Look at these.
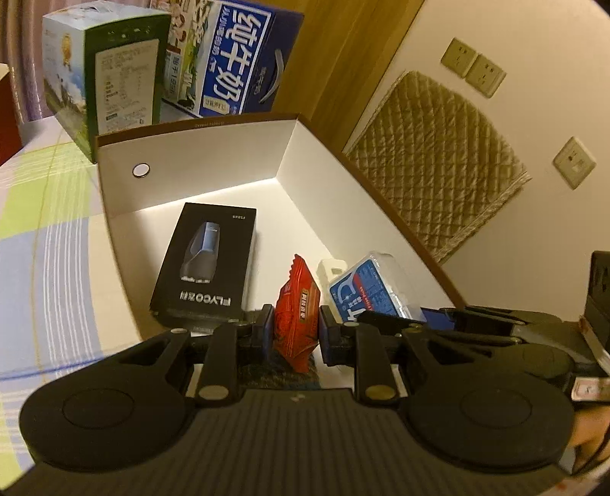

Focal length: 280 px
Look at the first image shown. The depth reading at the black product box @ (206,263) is 9.4 in.
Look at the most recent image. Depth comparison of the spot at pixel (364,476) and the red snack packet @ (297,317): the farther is the red snack packet @ (297,317).
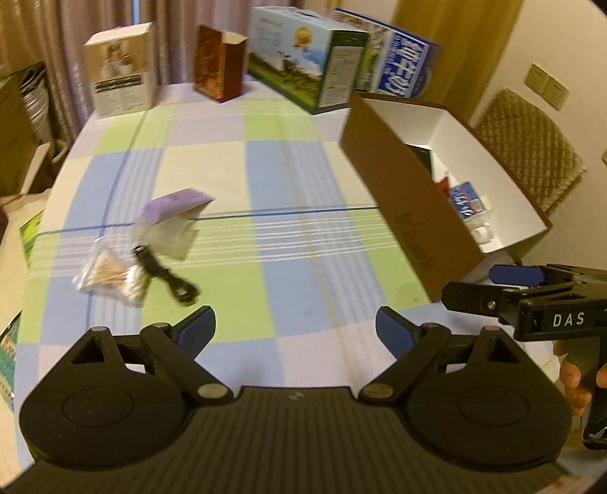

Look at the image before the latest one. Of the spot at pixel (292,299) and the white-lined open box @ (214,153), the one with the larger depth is the white-lined open box @ (214,153).
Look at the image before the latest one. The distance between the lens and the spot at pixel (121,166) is 9.4 in.
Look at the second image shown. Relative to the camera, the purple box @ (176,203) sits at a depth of 12.4 in.
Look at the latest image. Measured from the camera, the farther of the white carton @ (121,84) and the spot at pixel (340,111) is the spot at pixel (340,111).
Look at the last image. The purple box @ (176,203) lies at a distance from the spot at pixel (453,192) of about 17.5 in.
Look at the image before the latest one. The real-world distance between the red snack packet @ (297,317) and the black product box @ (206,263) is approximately 5.3 in.
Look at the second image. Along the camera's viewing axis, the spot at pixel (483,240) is 16.1 in out.
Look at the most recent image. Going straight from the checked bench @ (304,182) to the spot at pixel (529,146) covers 30.5 in.
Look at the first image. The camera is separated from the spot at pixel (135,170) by 10.0 in.
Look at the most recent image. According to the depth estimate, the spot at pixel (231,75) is 20.0 in from the camera.
